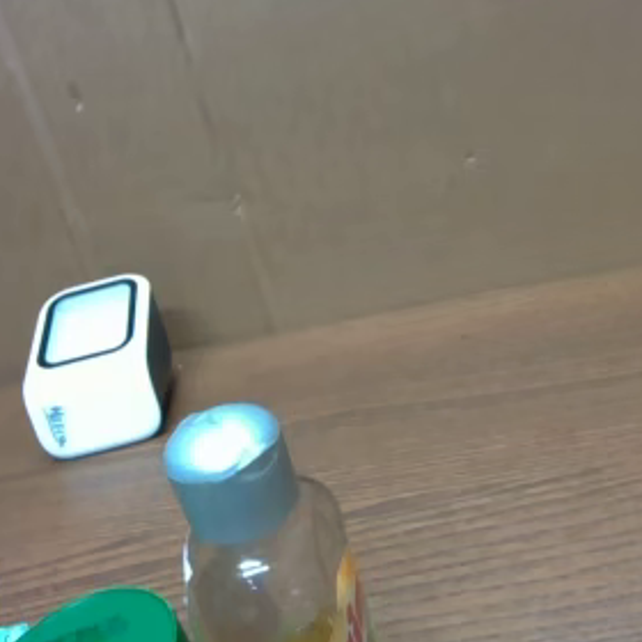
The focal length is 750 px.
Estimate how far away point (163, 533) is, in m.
0.431
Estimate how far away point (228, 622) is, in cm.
19.4
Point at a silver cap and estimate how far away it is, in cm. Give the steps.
Position in the image: (228, 457)
Endpoints: (209, 409), (251, 540)
Apparent span = sqrt((251 - 209)**2 + (540 - 409)**2) = 138 px
Actual span ~ 3.5 cm
Distance from the camera = focal length * actual span / apparent span = 750 * 3.5 / 138 = 19.0 cm
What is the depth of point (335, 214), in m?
0.612
